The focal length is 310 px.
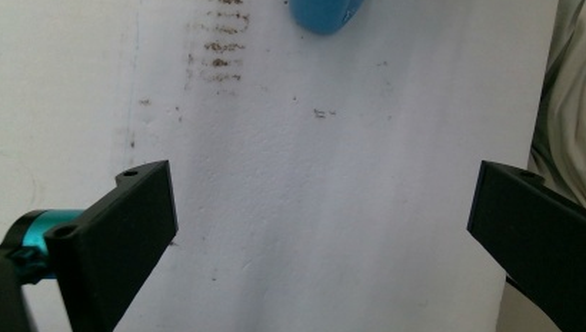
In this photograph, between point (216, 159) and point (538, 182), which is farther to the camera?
point (216, 159)

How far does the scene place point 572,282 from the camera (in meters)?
0.065

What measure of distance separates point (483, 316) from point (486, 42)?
208 mm

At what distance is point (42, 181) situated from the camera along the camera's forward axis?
0.736 feet

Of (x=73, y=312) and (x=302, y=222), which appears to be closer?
(x=73, y=312)

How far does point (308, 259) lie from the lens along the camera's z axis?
0.231 metres

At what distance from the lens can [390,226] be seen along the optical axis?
23.2cm

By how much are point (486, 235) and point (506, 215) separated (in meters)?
0.011

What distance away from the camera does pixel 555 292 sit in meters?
0.070

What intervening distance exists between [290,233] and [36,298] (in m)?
0.193

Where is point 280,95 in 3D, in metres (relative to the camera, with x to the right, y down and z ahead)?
(-0.009, -0.051, 0.225)

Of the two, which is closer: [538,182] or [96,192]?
[538,182]

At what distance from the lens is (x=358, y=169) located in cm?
22.9

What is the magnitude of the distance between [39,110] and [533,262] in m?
0.289

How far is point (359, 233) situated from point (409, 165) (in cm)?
6.3

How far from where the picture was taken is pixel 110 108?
0.730 ft

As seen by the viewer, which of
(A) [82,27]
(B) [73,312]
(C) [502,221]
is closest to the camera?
(B) [73,312]

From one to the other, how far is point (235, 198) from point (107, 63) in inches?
5.22

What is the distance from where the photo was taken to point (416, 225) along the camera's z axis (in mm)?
232

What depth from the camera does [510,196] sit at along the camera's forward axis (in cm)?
8.2

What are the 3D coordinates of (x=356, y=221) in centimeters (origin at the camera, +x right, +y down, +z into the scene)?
(4.7, 4.1, 23.1)

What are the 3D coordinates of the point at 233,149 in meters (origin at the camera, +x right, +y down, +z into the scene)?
(-0.043, -0.012, 0.226)

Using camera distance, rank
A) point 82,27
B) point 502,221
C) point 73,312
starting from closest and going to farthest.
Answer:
point 73,312
point 502,221
point 82,27
